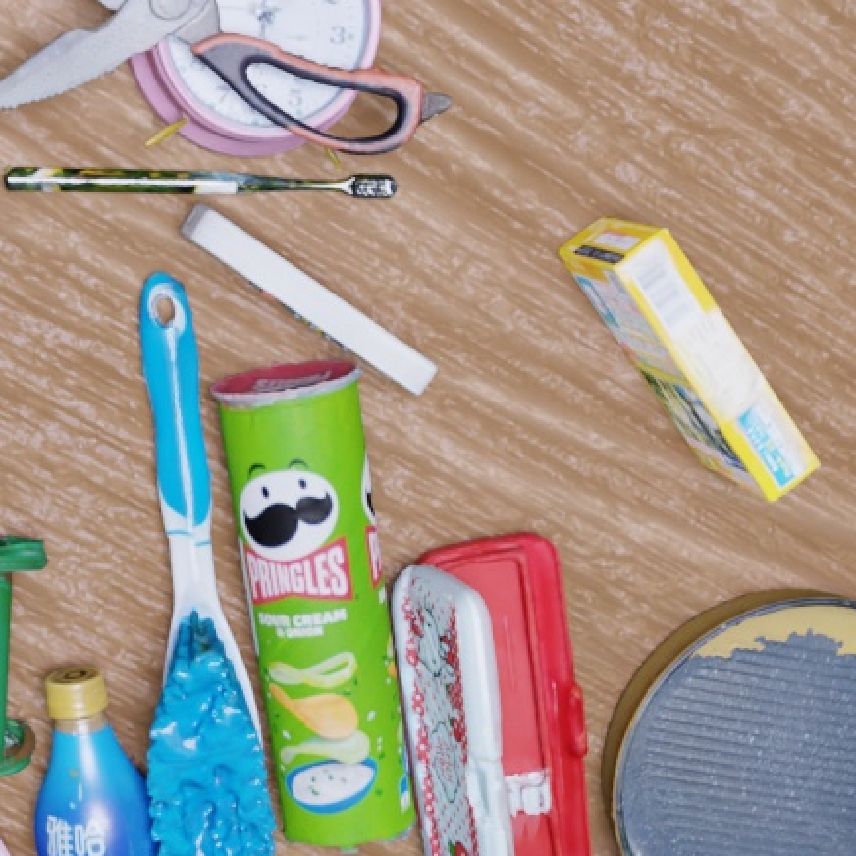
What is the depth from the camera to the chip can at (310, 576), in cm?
88.0
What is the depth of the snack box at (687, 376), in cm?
85.7
